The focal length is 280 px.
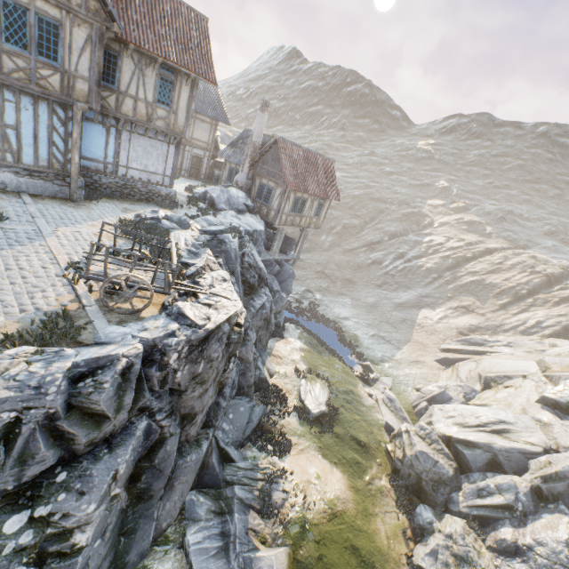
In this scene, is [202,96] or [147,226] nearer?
[147,226]

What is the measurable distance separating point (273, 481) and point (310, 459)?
2812 millimetres

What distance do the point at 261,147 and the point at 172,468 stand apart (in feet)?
79.7

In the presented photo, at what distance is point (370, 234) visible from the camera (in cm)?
4972

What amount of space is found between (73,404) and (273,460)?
1001 cm

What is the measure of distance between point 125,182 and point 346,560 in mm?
19801

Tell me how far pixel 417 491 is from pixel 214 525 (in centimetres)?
1148

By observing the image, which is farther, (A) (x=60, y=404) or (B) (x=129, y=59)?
(B) (x=129, y=59)

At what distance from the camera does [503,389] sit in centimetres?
2167

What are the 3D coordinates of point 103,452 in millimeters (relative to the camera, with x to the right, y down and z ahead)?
(-3880, 3594, 6102)

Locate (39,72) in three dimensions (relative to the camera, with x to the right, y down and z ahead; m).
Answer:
(-9.09, -7.87, 10.55)

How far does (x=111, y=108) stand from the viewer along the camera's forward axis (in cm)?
1328

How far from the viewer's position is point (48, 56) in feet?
34.4

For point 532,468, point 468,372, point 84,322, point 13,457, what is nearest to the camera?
point 13,457

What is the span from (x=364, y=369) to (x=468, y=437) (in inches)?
393

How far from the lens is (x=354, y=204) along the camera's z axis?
56656 millimetres

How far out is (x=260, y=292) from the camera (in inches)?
717

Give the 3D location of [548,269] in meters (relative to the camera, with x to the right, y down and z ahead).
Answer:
(38.05, -2.12, 41.06)

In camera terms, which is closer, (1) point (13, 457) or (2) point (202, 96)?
(1) point (13, 457)

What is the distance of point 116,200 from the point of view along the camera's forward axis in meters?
15.1

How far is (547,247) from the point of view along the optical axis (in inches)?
1998

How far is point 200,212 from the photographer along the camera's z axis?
1844 centimetres

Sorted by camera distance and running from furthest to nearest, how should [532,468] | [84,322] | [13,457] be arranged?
[532,468]
[84,322]
[13,457]
